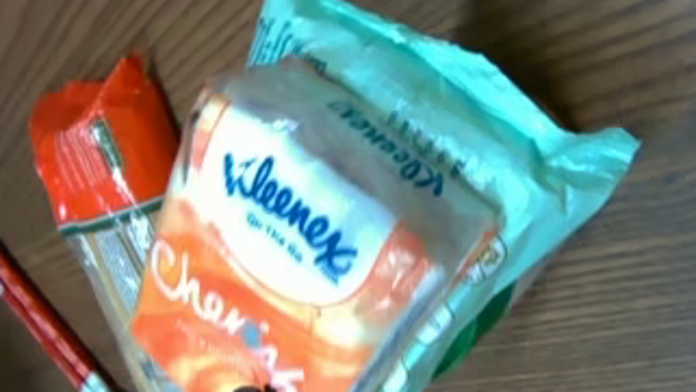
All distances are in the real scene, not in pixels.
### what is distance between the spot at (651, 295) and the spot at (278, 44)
15.3 centimeters.

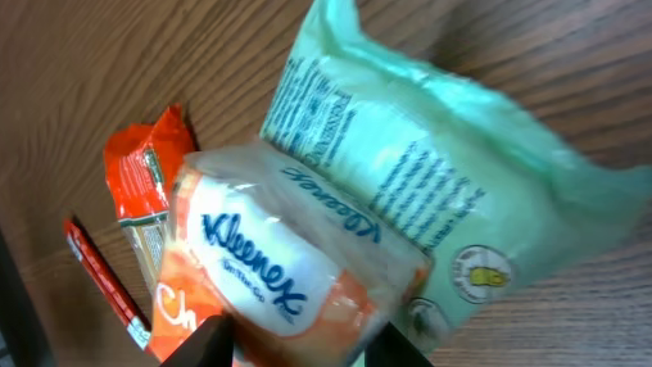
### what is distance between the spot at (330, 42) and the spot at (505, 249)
5.7 centimeters.

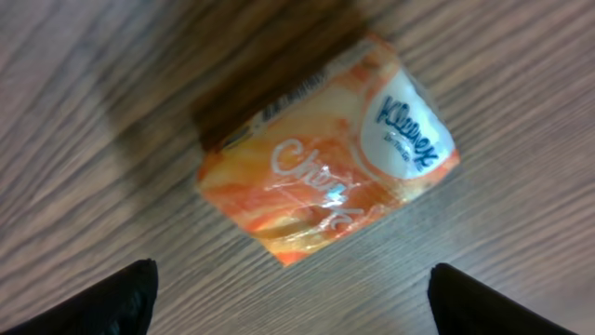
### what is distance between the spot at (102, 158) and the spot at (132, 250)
4.9 centimeters.

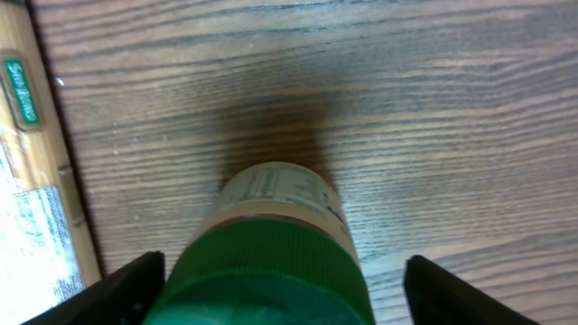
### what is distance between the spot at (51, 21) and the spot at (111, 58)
3.0 centimeters.

